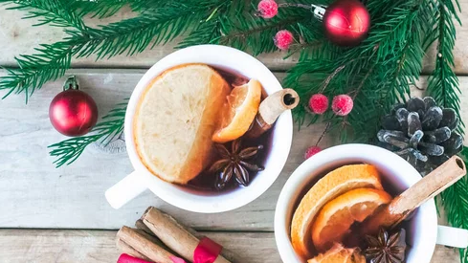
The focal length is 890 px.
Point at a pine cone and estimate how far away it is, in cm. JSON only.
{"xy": [421, 133], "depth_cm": 47.3}
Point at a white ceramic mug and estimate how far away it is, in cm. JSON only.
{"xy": [415, 227], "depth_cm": 47.6}
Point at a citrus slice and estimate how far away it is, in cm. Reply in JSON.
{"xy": [323, 196], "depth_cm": 46.5}
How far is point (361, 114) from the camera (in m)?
0.499
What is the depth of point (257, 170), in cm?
47.8
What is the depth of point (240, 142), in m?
0.486
